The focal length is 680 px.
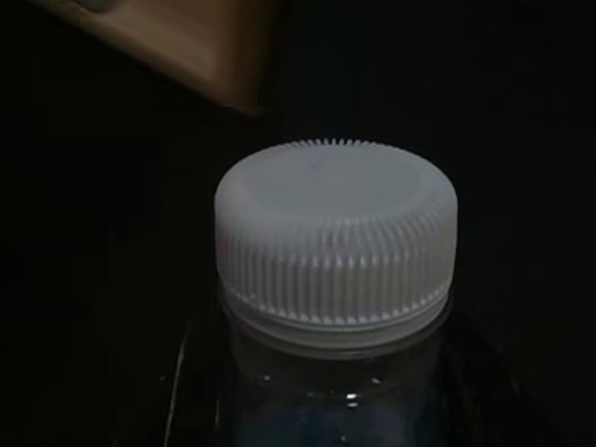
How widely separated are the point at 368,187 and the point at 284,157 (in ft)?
0.04

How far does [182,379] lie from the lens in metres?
0.08

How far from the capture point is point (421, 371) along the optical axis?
0.08 meters

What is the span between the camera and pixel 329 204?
0.239 feet

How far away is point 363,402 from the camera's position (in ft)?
0.25

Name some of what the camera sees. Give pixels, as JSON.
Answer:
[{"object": "clear bottle", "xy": [334, 371]}]

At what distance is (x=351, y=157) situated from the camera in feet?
0.28

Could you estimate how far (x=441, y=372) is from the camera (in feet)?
0.27

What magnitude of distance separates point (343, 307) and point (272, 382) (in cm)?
1.4

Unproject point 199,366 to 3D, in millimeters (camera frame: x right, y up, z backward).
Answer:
(-12, -17, -80)

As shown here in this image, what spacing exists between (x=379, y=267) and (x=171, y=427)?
2.9 centimetres

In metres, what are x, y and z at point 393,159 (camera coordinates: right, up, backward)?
(0.012, 0.008, -0.084)

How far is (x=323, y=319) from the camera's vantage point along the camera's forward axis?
0.07 m

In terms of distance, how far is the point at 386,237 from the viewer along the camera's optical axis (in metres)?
0.07
